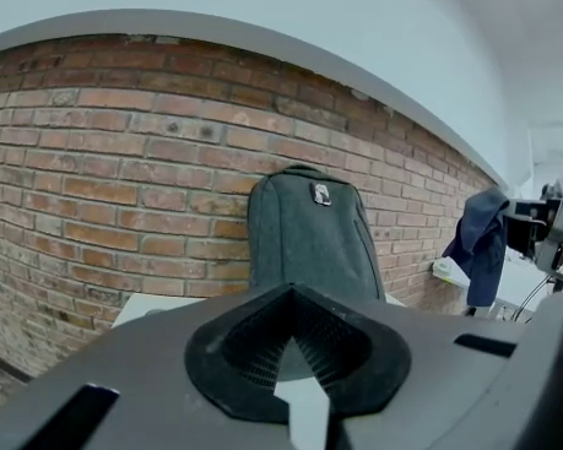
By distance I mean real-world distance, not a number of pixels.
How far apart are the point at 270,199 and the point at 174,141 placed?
0.279m

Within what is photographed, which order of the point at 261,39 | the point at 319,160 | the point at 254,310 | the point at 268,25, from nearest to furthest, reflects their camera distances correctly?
the point at 254,310, the point at 268,25, the point at 261,39, the point at 319,160

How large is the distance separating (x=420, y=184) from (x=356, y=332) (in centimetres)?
86.4

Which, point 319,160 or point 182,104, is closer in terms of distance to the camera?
point 182,104

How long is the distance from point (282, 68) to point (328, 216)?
43.5 centimetres

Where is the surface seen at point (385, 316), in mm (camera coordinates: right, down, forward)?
(46, 43, 75)

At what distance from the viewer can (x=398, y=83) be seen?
0.375m

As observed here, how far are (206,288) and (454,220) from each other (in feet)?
4.214

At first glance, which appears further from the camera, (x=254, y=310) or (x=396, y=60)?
(x=396, y=60)

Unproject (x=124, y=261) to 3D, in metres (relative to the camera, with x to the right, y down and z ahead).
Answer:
(-0.406, 0.109, 0.403)

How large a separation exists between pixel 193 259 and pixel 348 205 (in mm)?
412

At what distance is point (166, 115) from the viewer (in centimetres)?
35.9

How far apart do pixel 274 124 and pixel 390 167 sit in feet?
1.516

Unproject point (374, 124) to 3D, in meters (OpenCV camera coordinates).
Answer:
(0.330, -0.345, 0.541)

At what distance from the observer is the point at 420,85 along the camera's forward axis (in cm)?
40.0

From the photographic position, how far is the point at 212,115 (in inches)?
15.46

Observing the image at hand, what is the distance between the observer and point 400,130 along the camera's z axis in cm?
58.4

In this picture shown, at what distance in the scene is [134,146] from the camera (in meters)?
0.352

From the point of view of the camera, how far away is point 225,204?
0.454m

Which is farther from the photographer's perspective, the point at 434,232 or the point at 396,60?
the point at 434,232

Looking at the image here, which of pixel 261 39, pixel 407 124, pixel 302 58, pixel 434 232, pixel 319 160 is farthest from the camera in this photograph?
pixel 434 232

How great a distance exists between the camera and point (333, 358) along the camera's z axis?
0.269 ft

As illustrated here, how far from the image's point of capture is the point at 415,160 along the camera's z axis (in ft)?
2.101
